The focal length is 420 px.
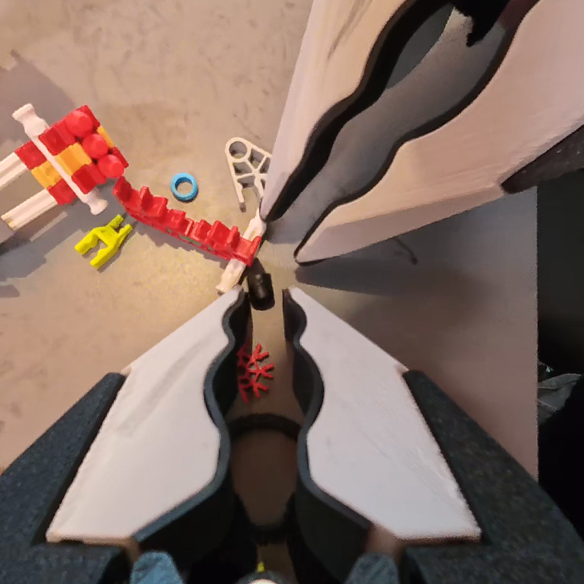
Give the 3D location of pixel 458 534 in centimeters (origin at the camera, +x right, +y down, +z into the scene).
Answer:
(2.5, 3.7, 6.1)

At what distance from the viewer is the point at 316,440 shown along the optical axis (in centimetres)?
7.6

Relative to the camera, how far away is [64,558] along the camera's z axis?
0.05 meters

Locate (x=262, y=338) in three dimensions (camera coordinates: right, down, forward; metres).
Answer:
(-0.011, 0.018, 0.153)

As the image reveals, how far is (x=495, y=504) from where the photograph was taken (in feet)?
0.21

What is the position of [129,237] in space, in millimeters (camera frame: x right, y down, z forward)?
(-59, -18, 153)

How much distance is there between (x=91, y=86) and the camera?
0.527 ft

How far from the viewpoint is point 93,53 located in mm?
163

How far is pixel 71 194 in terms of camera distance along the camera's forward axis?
0.13m

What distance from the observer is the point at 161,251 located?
154 mm

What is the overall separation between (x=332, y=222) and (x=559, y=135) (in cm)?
5.5

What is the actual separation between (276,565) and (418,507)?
0.10 m

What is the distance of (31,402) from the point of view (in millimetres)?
139

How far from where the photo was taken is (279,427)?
0.473ft
